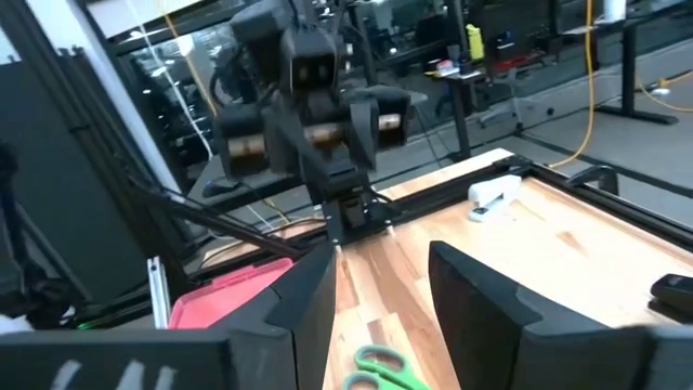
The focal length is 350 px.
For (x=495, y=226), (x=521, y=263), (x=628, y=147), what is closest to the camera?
(x=521, y=263)

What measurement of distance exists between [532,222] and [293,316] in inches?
23.65

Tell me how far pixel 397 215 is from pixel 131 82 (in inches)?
138.84

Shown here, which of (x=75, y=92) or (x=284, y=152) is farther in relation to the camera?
(x=75, y=92)

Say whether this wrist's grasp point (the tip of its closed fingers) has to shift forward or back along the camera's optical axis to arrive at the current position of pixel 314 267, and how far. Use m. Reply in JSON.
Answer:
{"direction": "back", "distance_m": 0.025}

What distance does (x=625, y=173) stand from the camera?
7.203 ft

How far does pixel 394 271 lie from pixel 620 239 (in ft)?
1.061

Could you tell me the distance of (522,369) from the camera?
0.059 metres

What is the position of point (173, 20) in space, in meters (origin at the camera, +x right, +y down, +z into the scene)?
(-1.656, -1.621, 3.222)

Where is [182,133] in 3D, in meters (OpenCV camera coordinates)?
(-1.737, -0.626, 3.568)

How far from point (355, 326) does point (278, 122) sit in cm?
31.3

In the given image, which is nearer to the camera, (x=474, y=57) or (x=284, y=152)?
(x=284, y=152)

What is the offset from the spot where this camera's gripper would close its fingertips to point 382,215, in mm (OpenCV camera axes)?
(50, 21, 591)

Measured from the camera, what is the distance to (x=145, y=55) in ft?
10.777

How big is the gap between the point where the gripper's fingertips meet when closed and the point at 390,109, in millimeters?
247

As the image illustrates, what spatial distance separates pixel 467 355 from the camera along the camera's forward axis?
8.0cm

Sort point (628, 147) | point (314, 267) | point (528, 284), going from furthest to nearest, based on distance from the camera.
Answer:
1. point (628, 147)
2. point (528, 284)
3. point (314, 267)

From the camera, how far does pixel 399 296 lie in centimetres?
51.7

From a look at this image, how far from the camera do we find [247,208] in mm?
1016

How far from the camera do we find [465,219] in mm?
646

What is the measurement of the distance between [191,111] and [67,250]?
66.22 inches

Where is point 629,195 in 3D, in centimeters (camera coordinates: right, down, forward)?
(158.2, 0.3, 198.5)

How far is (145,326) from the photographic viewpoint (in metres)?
0.623

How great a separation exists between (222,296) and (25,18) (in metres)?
0.504

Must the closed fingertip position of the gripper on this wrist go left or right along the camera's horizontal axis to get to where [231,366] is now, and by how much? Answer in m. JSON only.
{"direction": "left", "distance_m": 0.023}

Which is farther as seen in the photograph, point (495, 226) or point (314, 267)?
point (495, 226)

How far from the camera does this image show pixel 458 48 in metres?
2.641
